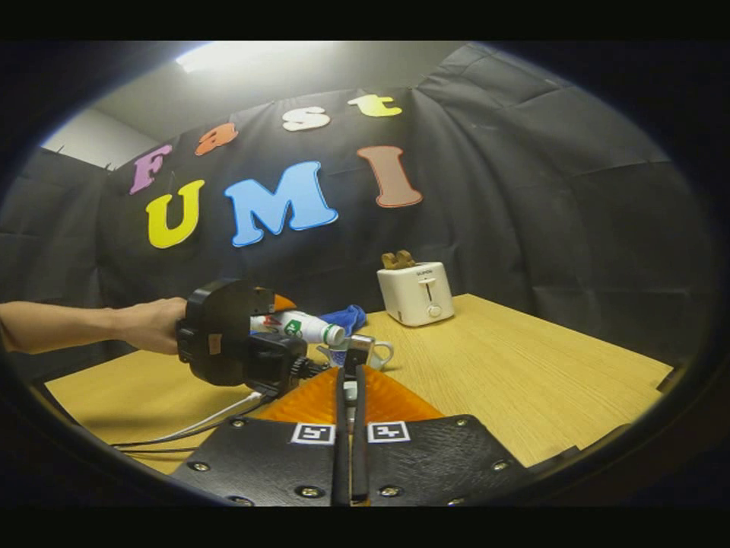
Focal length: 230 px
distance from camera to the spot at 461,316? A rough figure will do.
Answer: About 51 cm.
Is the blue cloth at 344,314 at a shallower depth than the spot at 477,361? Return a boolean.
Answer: False
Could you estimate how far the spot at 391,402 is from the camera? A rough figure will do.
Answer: About 9 cm.
